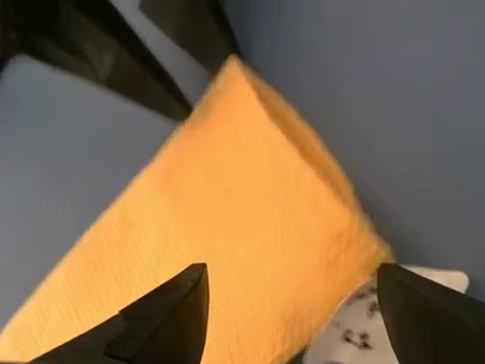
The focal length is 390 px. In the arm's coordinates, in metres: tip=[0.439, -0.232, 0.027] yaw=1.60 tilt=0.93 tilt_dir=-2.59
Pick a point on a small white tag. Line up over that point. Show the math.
Small white tag: pixel (354, 339)
Where the gripper would land: (334, 300)
Gap right in the picture ≈ 0.004 m
Gap up in the picture ≈ -0.013 m
Picture right, in the arm's axes = (cos(yaw), sin(yaw)) = (cos(1.60), sin(1.60)) = (-0.029, 1.000)
Picture up, in the arm's axes = (-sin(yaw), cos(yaw)) = (-1.000, -0.029)
Move = gap right × picture right + gap up × picture up = 0.004 × (-0.029, 1.000) + (-0.013) × (-1.000, -0.029) = (0.013, 0.004) m
Goal = tip + move = (0.439, -0.232) + (0.013, 0.004) = (0.452, -0.228) m
Distance to move = √(0.013² + 0.004²) = 0.014 m
Lined up before the move (within 0.02 m)? 0.014 < 0.02, so yes
